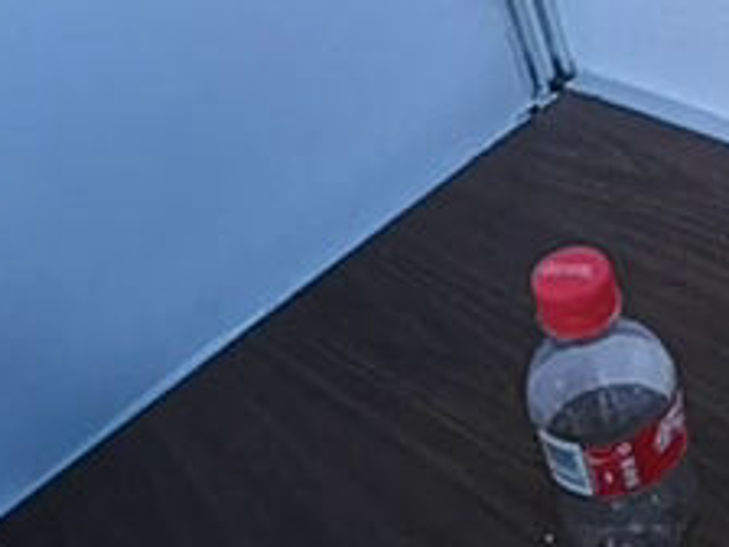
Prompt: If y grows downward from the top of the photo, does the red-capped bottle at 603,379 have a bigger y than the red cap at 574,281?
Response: Yes

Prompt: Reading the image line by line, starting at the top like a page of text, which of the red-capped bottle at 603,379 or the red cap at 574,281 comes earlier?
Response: The red cap

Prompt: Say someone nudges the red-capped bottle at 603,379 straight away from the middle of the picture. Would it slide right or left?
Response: Right

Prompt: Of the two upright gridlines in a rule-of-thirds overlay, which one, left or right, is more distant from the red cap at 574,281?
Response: Left

